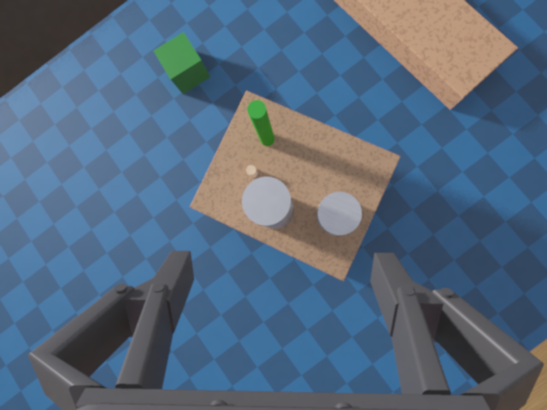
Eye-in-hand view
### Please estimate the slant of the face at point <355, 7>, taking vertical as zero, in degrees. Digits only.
0

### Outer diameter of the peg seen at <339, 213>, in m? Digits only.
0.029

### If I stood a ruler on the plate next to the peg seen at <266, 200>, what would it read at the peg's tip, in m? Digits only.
0.066

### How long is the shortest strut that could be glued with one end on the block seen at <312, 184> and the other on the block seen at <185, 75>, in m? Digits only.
0.072

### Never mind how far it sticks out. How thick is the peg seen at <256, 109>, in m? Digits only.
0.011

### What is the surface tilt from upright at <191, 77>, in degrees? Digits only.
0

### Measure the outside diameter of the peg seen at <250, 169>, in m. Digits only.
0.007

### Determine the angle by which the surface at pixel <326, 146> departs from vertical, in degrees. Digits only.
90

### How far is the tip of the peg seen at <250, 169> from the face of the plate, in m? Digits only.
0.011

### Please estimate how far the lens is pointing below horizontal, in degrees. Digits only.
82

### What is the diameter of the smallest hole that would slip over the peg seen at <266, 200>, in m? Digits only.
0.028

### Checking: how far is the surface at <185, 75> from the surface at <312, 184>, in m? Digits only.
0.175

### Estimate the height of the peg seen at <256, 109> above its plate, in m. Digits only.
0.062

